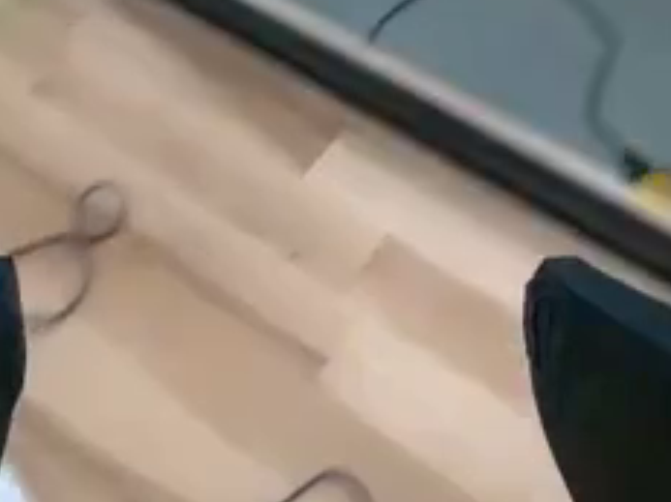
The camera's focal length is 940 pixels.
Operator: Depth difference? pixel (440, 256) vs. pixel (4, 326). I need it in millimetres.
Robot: 393 mm
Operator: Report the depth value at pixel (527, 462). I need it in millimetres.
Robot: 445 mm
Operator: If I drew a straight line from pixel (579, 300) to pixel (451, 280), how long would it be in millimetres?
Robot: 386 mm
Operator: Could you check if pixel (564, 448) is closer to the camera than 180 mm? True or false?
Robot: true
